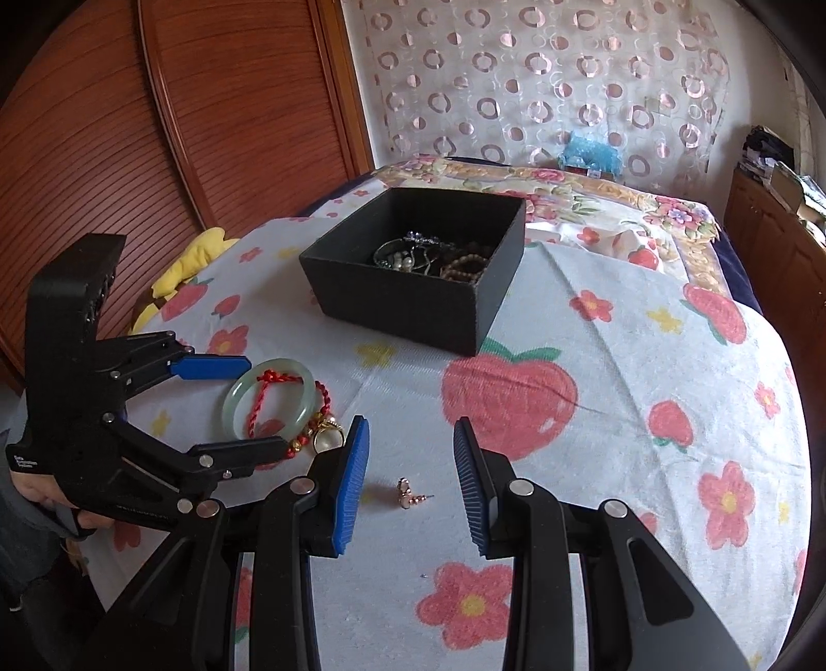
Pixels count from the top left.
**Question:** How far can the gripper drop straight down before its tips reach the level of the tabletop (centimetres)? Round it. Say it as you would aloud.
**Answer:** Three centimetres

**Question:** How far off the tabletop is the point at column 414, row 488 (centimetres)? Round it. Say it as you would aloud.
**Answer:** Zero centimetres

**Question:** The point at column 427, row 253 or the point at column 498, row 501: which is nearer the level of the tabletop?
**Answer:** The point at column 427, row 253

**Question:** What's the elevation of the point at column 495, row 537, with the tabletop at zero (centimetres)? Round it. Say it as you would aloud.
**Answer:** Seven centimetres

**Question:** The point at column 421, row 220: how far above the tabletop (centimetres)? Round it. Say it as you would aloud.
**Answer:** Three centimetres

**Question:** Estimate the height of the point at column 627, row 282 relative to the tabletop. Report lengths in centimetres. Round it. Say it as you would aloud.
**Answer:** Zero centimetres

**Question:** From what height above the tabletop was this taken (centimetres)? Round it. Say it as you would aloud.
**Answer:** Fifteen centimetres

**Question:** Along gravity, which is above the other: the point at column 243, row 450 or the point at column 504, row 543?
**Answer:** The point at column 504, row 543

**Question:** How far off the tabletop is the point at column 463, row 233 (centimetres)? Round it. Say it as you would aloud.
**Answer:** Two centimetres

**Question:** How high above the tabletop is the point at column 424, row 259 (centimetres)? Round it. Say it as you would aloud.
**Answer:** Two centimetres

